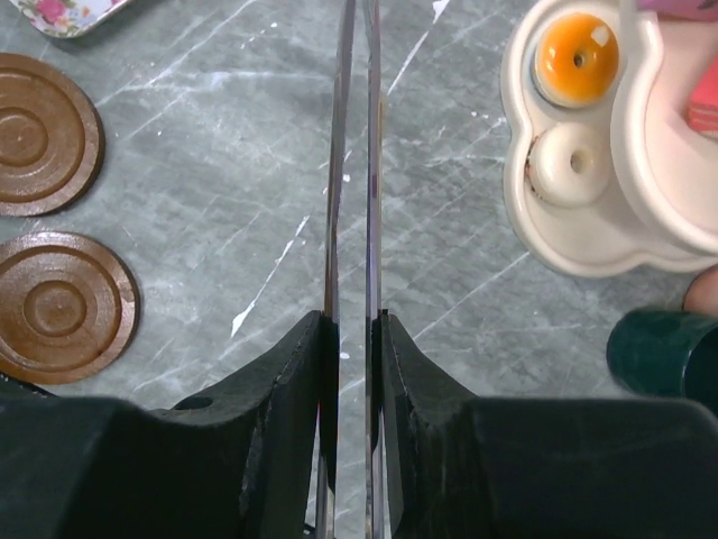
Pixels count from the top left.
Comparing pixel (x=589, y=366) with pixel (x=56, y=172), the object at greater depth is pixel (x=589, y=366).
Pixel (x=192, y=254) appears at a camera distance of 33.4 centimetres.
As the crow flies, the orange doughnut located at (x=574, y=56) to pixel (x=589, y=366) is 26.5 centimetres.
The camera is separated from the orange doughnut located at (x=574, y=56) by 34.4 centimetres.
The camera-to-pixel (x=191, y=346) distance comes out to 33.7 centimetres.
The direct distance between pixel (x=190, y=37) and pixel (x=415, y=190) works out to 20.6 centimetres.
